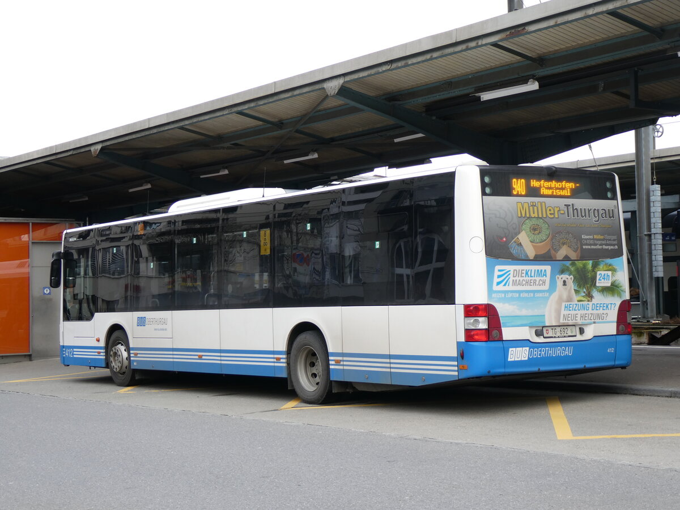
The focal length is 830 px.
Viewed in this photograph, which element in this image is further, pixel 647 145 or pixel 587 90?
pixel 647 145

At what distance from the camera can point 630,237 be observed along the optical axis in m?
29.5

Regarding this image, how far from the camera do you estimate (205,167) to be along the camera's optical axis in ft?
66.5

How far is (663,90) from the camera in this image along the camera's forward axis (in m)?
13.6

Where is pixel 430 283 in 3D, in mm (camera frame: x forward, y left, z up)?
(9867, -1069, -339)

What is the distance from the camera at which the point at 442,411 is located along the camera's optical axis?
34.3 ft

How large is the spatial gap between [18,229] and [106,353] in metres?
8.91

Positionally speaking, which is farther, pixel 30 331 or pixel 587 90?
pixel 30 331

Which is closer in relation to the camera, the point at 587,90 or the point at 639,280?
the point at 587,90

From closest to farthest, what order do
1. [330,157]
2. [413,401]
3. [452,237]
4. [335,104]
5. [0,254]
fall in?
[452,237] → [413,401] → [335,104] → [330,157] → [0,254]

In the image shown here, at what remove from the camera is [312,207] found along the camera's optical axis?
11609mm

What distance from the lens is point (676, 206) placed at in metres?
29.0

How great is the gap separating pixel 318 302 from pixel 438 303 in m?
2.23

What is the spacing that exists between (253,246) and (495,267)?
4346 millimetres

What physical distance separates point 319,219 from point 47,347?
49.2ft

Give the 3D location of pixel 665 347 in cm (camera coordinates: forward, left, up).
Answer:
(1769, -690, -196)

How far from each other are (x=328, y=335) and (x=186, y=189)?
12991mm

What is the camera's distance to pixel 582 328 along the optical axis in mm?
10195

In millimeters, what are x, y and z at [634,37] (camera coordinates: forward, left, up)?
(11055, -3909, 2880)

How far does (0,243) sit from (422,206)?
54.6 feet

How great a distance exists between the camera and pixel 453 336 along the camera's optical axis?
9.55m

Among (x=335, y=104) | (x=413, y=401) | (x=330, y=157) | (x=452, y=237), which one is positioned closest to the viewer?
(x=452, y=237)

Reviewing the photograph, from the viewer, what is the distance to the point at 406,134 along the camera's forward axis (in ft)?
54.3
